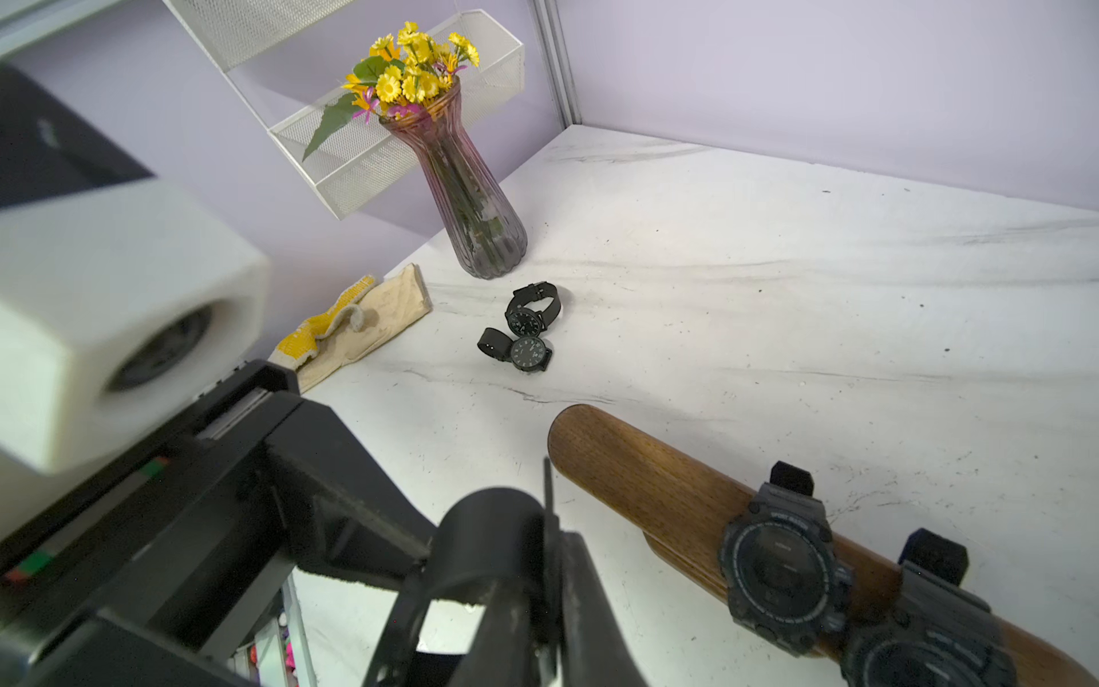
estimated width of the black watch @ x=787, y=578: 50 mm
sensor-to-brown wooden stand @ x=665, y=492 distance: 223 mm
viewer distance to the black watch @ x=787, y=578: 175 mm
